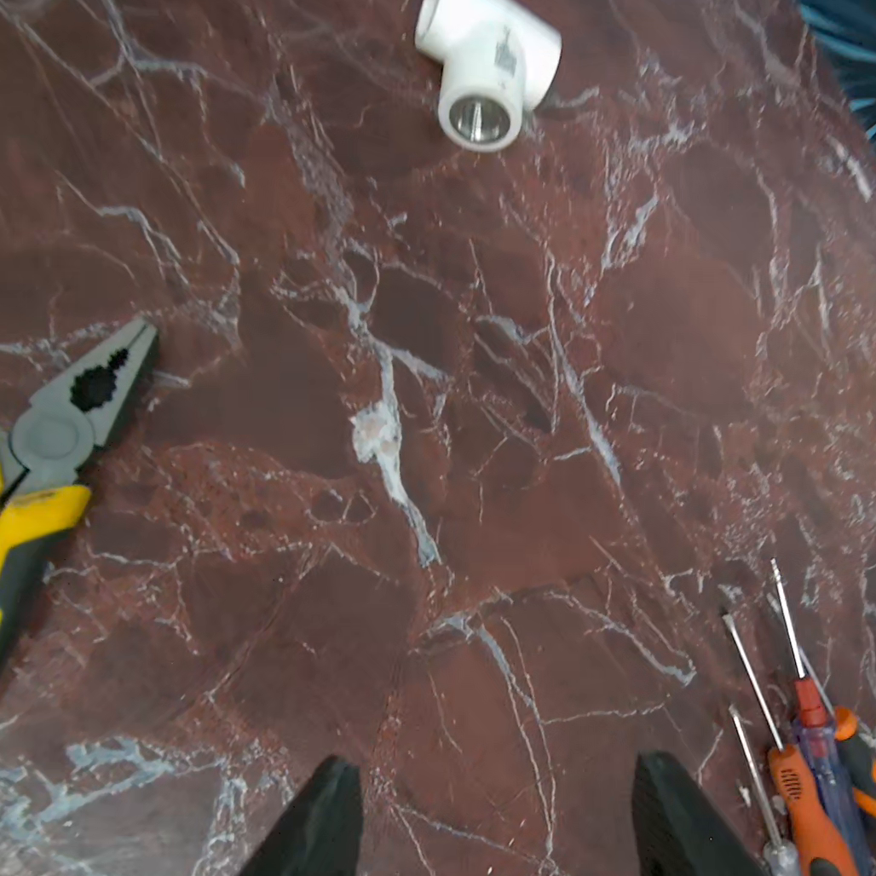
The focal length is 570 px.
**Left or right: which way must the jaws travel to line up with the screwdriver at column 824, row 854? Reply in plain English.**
For alignment with the screwdriver at column 824, row 854, the direction of travel is right.

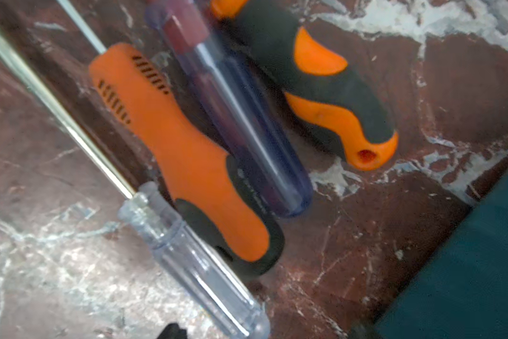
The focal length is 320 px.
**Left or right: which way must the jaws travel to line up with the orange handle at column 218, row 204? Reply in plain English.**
For alignment with the orange handle at column 218, row 204, the direction of travel is left.

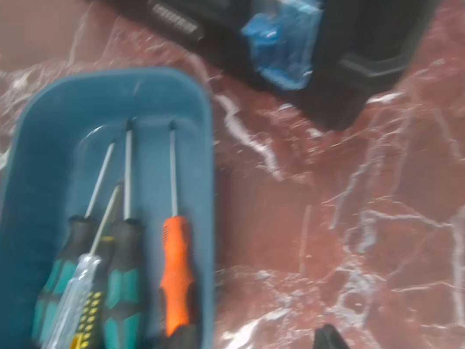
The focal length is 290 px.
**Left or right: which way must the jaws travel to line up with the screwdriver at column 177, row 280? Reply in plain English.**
For alignment with the screwdriver at column 177, row 280, the direction of travel is left.

